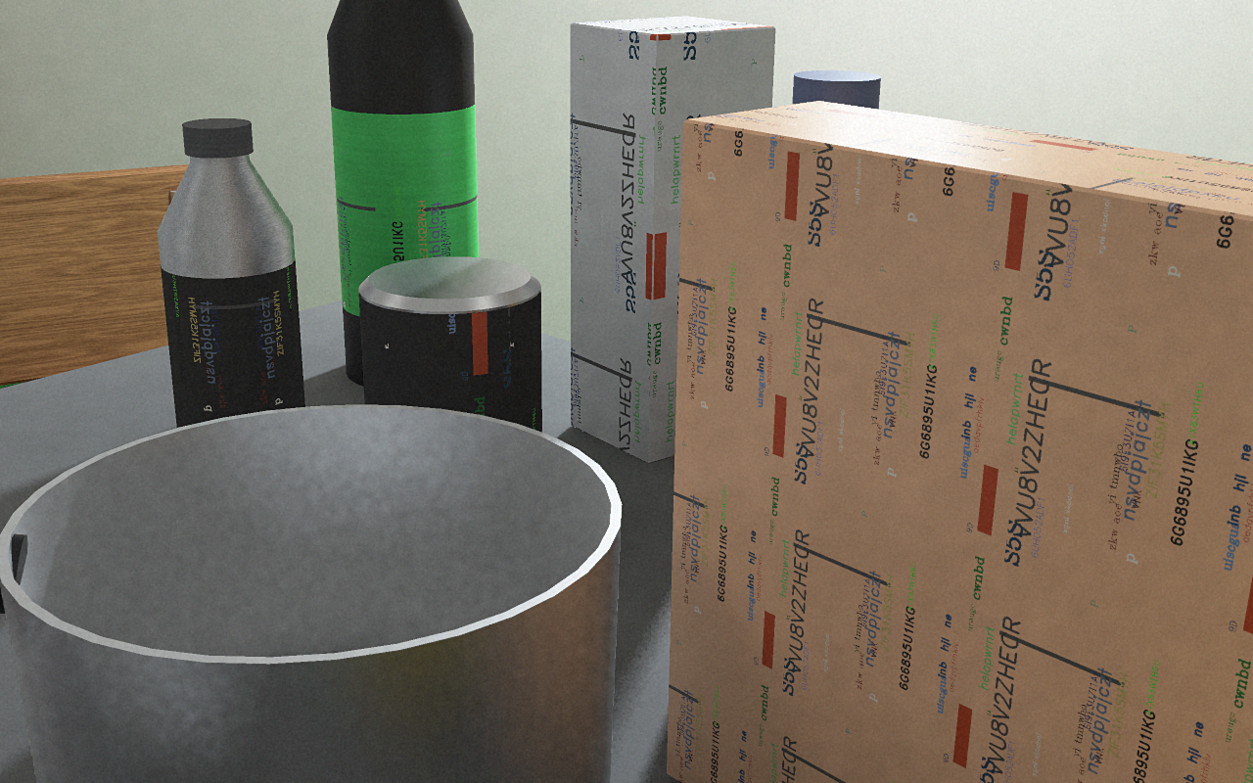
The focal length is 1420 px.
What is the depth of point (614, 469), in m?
0.676
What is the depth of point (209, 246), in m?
0.629
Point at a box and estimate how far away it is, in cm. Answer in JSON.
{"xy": [641, 206], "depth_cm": 64.7}
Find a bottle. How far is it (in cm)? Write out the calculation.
Pixel: (229, 283)
Opposite edges: (161, 276), (295, 263)
Apparent size = √((295 − 161)² + (276 − 263)²) = 135 px
Physical size ≈ 5.9 cm
Distance from the camera = focal length × physical size ÷ apparent size = 1420 × 5.9 ÷ 135 = 62.1 cm
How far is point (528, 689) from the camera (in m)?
0.357
